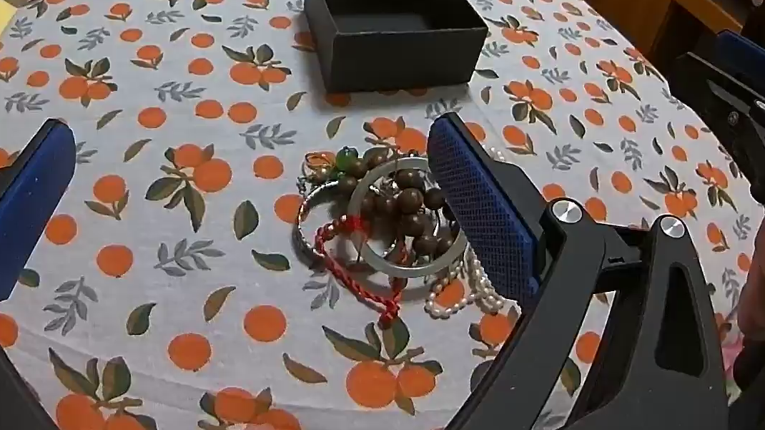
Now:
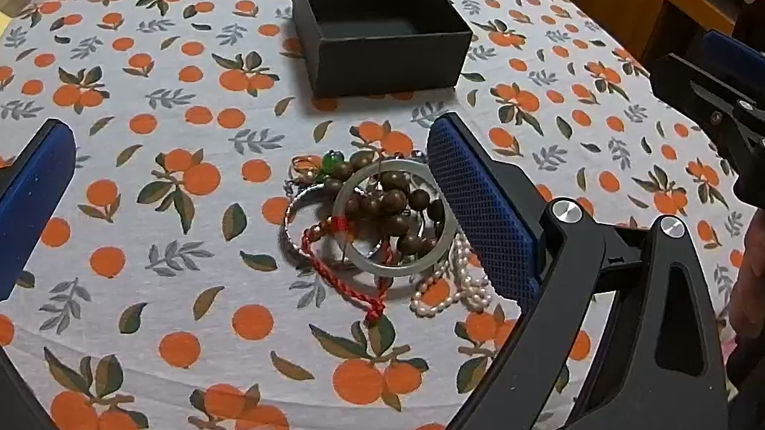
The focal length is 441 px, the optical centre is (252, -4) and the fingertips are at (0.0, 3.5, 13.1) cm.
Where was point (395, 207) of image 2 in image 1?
[410, 206]
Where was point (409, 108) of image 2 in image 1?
[422, 104]
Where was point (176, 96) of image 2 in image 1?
[186, 90]
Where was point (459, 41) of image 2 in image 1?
[474, 36]
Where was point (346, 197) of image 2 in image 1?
[361, 195]
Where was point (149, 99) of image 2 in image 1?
[158, 92]
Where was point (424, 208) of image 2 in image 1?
[439, 207]
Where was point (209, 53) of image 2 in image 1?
[220, 45]
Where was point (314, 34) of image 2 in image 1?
[327, 27]
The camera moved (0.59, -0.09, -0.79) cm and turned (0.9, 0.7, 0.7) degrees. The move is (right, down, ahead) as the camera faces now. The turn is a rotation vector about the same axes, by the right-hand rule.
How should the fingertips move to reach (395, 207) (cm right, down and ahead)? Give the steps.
In image 1: (410, 206)
Lens distortion: too large to triangulate
Estimated depth ~ 21.6 cm
Right of the camera ~ 7.9 cm
Down from the camera ~ 11.7 cm
From the fingertips = (right, down, depth) - fingertips = (7.9, 11.7, 21.6) - (0.0, 3.5, 13.1) = (7.9, 8.2, 8.5) cm
Is that point where the fingertips would close? no
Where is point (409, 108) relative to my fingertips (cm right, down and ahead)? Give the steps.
In image 1: (422, 104)
Lens distortion: too large to triangulate
Estimated depth ~ 32.6 cm
Right of the camera ~ 12.4 cm
Down from the camera ~ 8.8 cm
From the fingertips = (right, down, depth) - fingertips = (12.4, 8.8, 32.6) - (0.0, 3.5, 13.1) = (12.4, 5.3, 19.5) cm
Is that point where the fingertips would close? no
